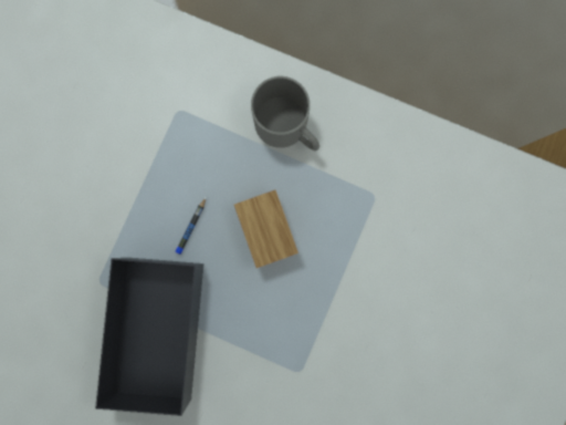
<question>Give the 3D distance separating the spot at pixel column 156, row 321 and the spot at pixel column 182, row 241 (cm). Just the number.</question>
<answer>12.9</answer>
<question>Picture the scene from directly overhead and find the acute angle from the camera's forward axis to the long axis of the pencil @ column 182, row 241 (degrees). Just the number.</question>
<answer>23</answer>
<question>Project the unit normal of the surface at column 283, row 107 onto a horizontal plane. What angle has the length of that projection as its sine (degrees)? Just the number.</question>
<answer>0</answer>
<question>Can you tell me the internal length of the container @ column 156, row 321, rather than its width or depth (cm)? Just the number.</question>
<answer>20.4</answer>
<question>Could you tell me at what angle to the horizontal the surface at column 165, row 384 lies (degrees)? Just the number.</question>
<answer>0</answer>
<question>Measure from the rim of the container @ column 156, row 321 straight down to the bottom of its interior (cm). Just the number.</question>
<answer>7.4</answer>
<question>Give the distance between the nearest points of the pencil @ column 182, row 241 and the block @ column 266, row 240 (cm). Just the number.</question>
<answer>4.9</answer>
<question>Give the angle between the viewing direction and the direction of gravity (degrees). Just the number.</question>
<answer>4</answer>
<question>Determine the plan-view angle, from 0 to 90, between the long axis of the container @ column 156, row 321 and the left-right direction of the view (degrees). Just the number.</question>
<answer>85</answer>
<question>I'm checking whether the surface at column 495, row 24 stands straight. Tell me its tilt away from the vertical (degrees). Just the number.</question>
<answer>0</answer>
